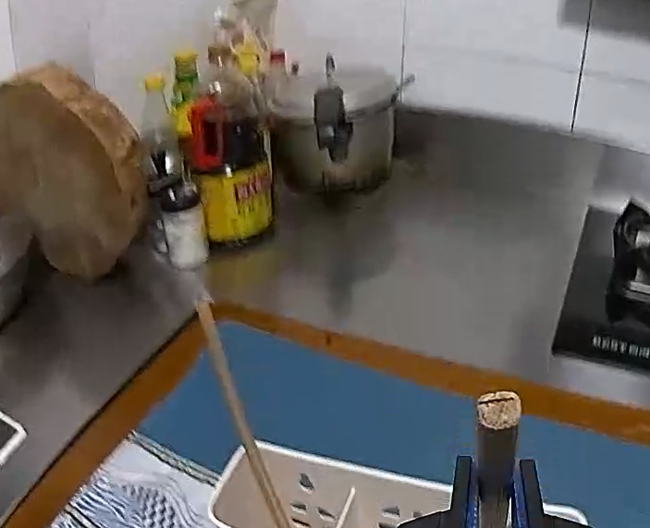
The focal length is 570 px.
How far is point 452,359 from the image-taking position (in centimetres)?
61.0

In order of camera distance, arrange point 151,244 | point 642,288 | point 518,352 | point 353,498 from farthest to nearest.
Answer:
1. point 151,244
2. point 642,288
3. point 518,352
4. point 353,498

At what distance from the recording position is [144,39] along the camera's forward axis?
34.50 inches

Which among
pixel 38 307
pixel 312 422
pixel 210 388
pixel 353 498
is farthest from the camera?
pixel 38 307

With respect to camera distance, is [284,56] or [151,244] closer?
[151,244]

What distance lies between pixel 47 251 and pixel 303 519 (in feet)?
2.267

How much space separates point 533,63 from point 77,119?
72.9cm

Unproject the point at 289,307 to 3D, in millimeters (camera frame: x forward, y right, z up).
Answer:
(720, -45, -54)

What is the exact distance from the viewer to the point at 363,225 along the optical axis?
895 mm

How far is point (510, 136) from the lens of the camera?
38.13 inches

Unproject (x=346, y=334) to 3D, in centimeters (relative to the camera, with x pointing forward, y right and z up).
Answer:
(65.0, 2.4, -8.0)

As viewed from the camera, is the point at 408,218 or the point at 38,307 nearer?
the point at 38,307

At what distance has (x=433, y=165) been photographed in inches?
42.12

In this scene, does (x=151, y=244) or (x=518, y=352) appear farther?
(x=151, y=244)

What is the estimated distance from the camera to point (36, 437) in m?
0.559

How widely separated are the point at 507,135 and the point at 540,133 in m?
0.061

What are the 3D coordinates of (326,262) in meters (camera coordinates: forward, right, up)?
(0.805, 0.002, 0.003)

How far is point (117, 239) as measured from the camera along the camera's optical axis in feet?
2.456

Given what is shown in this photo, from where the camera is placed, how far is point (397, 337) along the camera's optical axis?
0.651 m

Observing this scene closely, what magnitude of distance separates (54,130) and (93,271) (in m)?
0.215

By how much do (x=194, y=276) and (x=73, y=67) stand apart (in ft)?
1.242

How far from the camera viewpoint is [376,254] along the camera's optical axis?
0.815 meters

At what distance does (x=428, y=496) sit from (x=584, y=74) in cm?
82.9
